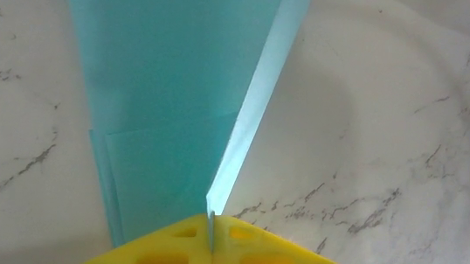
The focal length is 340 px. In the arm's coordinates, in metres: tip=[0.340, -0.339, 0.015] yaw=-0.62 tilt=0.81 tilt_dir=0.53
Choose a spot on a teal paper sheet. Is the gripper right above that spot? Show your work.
Teal paper sheet: at (182, 3)
Where the gripper would land: (209, 233)
Error right in the picture: about -0.012 m
Error up in the picture: about 0.068 m
Picture right, in the arm's axes = (cos(yaw), sin(yaw)) = (cos(-0.62), sin(-0.62)) = (0.814, -0.581)
Picture up, in the arm's axes = (-sin(yaw), cos(yaw)) = (0.581, 0.814)
Move = error right * picture right + error up * picture up = -0.012 * (0.814, -0.581) + 0.068 * (0.581, 0.814) = (0.030, 0.062) m
Target = tip + move = (0.340, -0.339) + (0.030, 0.062) = (0.370, -0.277) m
Distance to move = sqrt(0.030^2 + 0.062^2) = 0.069 m
Lined up (within 0.02 m)? 0.069 >= 0.02, so no
